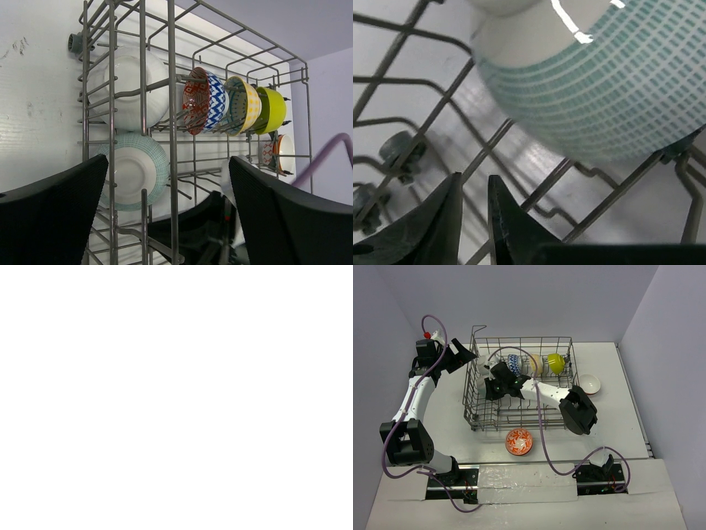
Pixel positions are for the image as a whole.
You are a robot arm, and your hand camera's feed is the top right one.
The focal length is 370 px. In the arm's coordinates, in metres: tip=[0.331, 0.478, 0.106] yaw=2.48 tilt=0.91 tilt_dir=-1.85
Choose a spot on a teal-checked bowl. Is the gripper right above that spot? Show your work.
Teal-checked bowl: at (628, 56)
Spot straight below the gripper: (536, 160)
Gap right in the image ~ 0.061 m
Gap up in the image ~ 0.042 m
Image right, in the arm's axes = (cos(yaw), sin(yaw)) = (cos(2.48), sin(2.48)) = (-0.789, 0.614)
Image up, in the arm's axes = (-sin(yaw), cos(yaw)) = (-0.614, -0.789)
Move = gap right * image right + gap up * image up = 0.061 * (-0.789, 0.614) + 0.042 * (-0.614, -0.789) = (-0.074, 0.004) m
Target = tip + move = (0.331, 0.478) + (-0.074, 0.004) = (0.257, 0.482) m
Distance to move = sqrt((-0.074)**2 + 0.004**2) = 0.074 m
Lined up (within 0.02 m)? 0.074 >= 0.02, so no
